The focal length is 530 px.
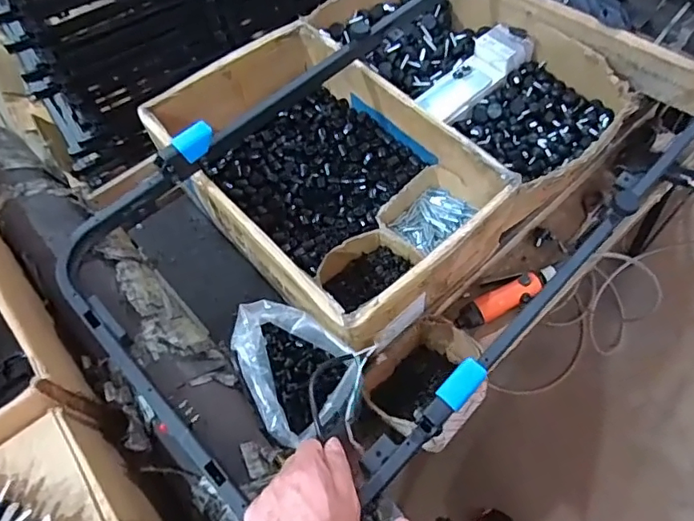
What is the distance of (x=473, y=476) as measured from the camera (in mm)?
1429

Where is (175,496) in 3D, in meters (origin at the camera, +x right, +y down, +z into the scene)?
(-0.195, 0.269, 0.632)

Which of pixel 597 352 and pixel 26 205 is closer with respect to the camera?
pixel 26 205

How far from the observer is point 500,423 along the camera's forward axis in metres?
1.457

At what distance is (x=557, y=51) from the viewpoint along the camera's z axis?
101.2 centimetres

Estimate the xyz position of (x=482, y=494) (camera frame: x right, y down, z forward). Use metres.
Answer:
(0.364, 0.621, 1.427)

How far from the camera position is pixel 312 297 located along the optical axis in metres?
0.690

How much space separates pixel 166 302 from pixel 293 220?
29.7cm

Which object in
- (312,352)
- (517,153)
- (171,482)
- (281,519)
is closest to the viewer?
(281,519)

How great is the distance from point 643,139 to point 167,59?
160.1cm

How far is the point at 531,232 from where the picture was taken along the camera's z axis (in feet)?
3.145

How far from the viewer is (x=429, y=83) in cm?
104.4

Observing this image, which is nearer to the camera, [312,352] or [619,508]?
[312,352]

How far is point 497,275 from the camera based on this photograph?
3.124 feet

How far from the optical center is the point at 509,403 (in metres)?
1.460

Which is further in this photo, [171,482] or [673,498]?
[673,498]

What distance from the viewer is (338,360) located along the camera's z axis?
2.240 ft

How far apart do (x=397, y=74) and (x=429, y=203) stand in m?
0.305

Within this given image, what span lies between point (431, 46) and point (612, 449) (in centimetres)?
115.0

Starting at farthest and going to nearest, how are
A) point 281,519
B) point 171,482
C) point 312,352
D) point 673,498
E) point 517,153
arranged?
1. point 673,498
2. point 517,153
3. point 312,352
4. point 171,482
5. point 281,519

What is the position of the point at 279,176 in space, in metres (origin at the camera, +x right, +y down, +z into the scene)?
(-0.124, -0.155, 0.980)

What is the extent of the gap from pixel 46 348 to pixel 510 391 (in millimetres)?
1183

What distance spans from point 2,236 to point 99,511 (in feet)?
1.455
